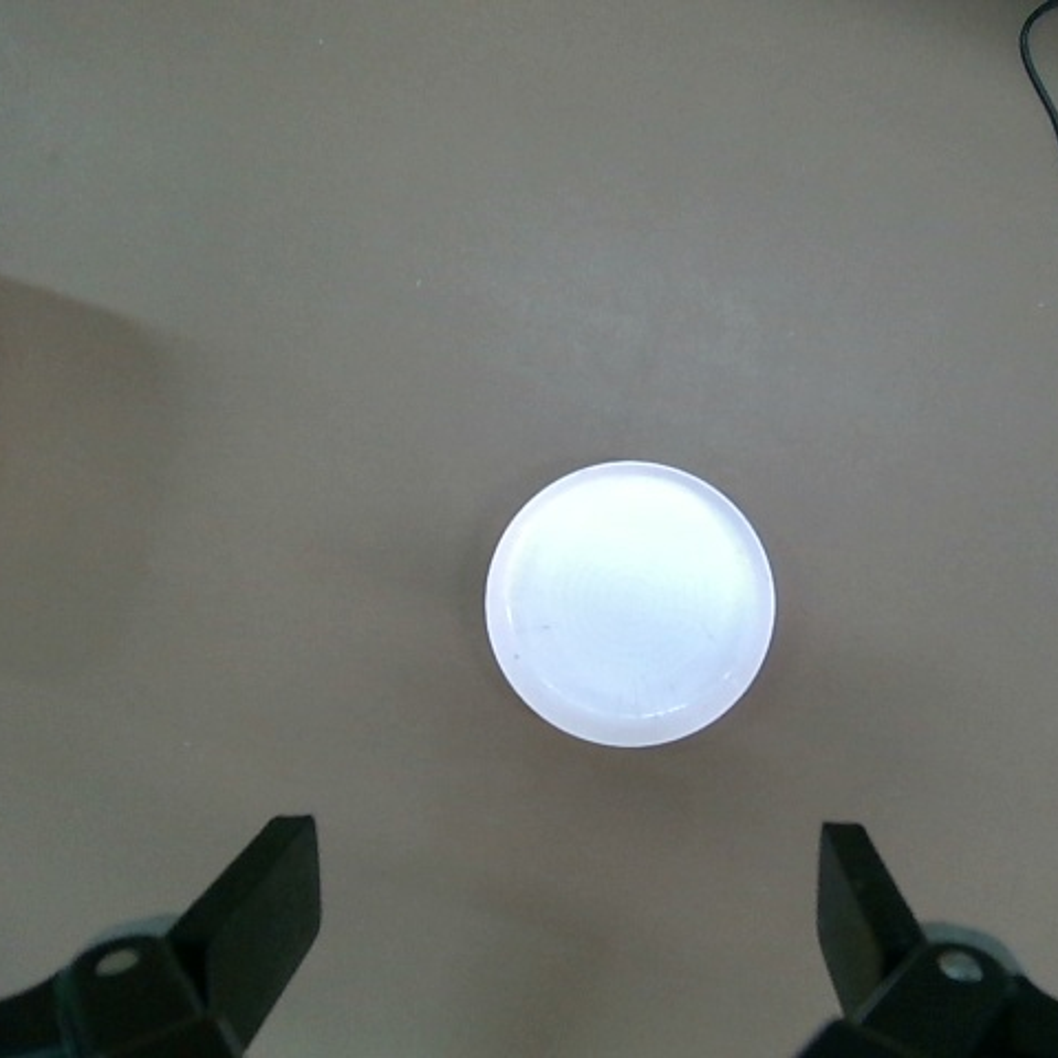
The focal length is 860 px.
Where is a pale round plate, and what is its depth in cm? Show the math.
Position in the image: (631, 589)
Edge pixels: (486, 605), (772, 605)
Size in the image = 772 − 486 = 286 px
Real size ≈ 18.6 cm
Depth = focal length × real size / size in the image = 860 × 18.6 / 286 = 55.9 cm
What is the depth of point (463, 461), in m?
0.559
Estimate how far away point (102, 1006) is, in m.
0.098
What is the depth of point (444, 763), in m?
0.579
